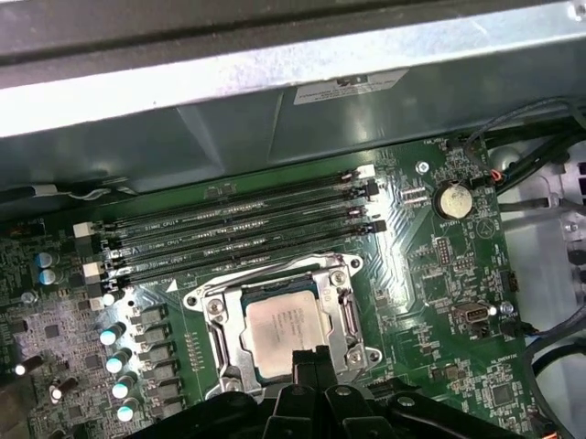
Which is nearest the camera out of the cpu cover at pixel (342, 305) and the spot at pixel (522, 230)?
The cpu cover at pixel (342, 305)
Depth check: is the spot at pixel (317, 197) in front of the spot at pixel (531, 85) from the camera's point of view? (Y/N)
N
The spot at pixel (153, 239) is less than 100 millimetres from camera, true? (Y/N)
N
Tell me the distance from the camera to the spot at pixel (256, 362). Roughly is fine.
About 197 millimetres
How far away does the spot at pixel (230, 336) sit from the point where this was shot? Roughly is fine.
About 197 millimetres
